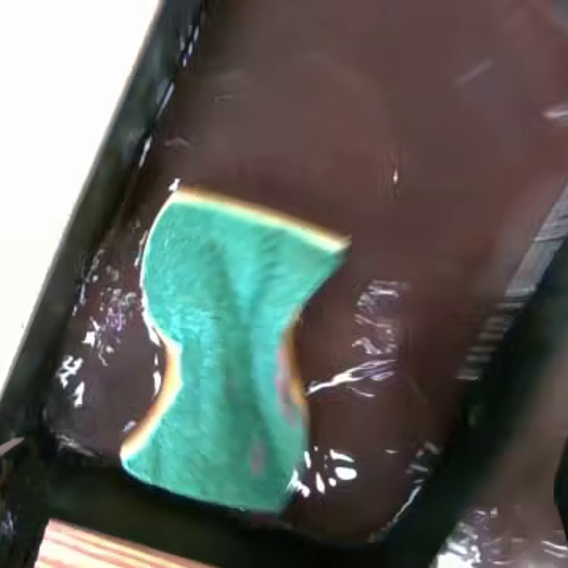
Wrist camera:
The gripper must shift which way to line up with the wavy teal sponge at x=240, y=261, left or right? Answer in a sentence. The wavy teal sponge is positioned to the gripper's left.
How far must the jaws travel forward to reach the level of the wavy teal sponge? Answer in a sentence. Along the tool axis, the wavy teal sponge sits beyond the tool tip by 100 millimetres.
